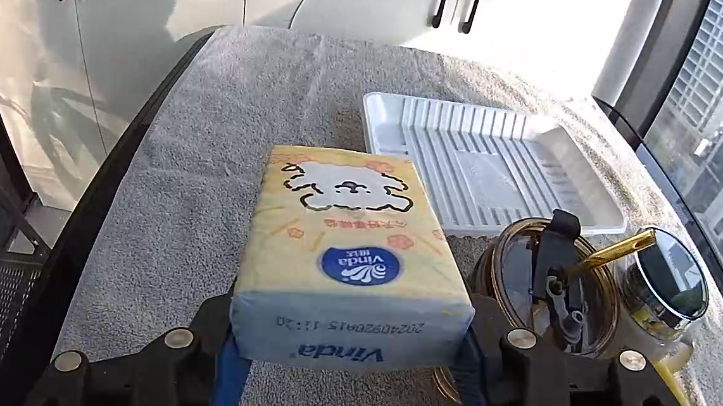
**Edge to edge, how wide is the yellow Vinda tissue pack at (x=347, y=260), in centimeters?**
Roughly 5.0 cm.

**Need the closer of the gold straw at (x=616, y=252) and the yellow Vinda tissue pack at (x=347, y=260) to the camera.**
Pretty sure it's the yellow Vinda tissue pack.

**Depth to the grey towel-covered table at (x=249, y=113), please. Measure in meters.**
It's 0.416 m away.

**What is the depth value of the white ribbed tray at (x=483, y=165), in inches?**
Maybe 16.2 in.

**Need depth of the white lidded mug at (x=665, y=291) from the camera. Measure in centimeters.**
Close to 15.4 cm.

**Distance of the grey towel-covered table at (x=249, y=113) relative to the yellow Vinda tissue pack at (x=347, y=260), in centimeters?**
My estimate is 35.6 cm.

